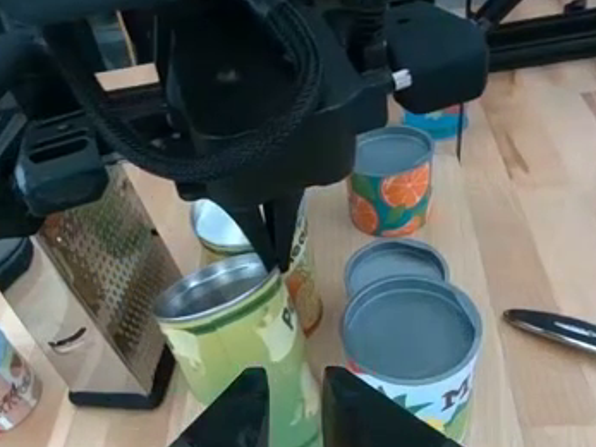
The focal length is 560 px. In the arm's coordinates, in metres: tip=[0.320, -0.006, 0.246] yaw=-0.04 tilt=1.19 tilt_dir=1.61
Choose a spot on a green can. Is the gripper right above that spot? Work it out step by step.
Green can: pixel (236, 348)
Where the gripper would land: below the picture
Offset right in the picture ≈ -0.032 m
Offset up in the picture ≈ 0.105 m
Picture right, in the arm's axes = (cos(yaw), sin(yaw)) = (cos(-0.04), sin(-0.04)) = (0.999, -0.040)
Picture up, in the arm's axes = (-sin(yaw), cos(yaw)) = (0.040, 0.999)
Move = offset right * picture right + offset up * picture up = -0.032 * (0.999, -0.040) + 0.105 * (0.040, 0.999) = (-0.028, 0.106) m
New position = tip + move = (0.320, -0.006) + (-0.028, 0.106) = (0.292, 0.100) m
Length of the move = sqrt((-0.028)^2 + 0.106^2) = 0.110 m
Lined up (within 0.02 m)? 0.110 >= 0.02, so no
